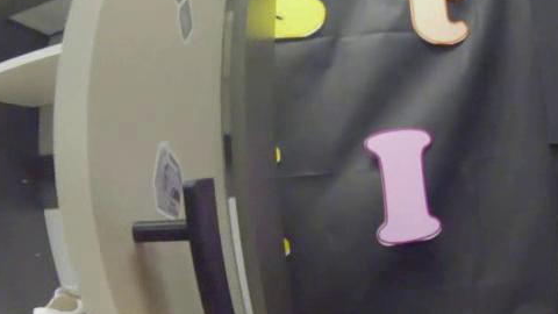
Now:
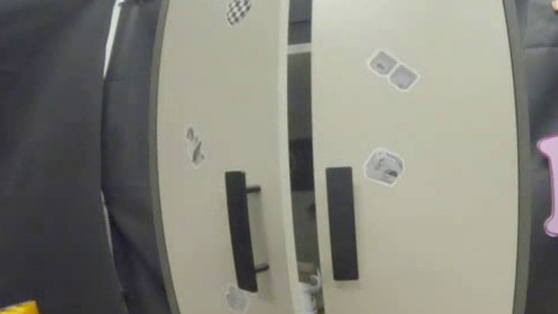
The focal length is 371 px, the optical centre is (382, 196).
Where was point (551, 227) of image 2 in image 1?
[385, 235]
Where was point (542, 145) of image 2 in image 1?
[370, 143]
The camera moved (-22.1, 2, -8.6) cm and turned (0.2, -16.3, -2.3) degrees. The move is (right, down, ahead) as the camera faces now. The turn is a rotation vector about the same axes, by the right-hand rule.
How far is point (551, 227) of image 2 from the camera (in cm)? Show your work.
In image 1: (385, 235)
Lens distortion: too large to triangulate
Depth ~ 100.7 cm
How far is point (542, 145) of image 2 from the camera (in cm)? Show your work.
In image 1: (370, 143)
Lens distortion: too large to triangulate
Depth ~ 99.7 cm
